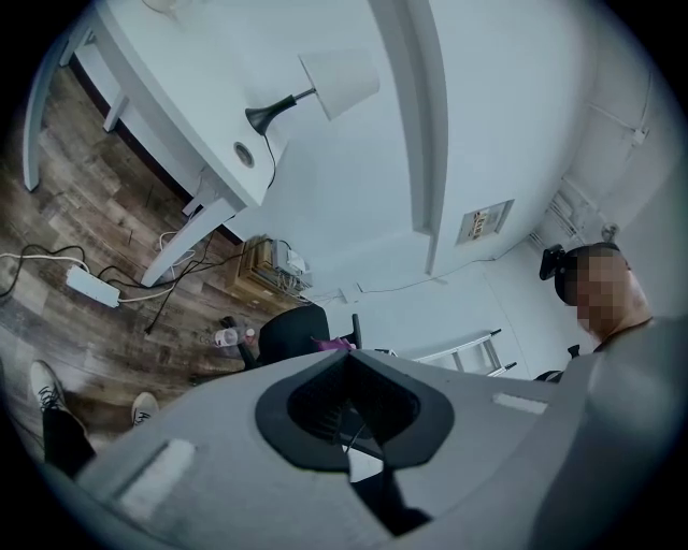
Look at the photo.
camera depth of the point at (476, 358): 47.8 inches
the point at (304, 219) depth from viewpoint: 40.2 inches
the point at (290, 254) depth value: 42.4 inches
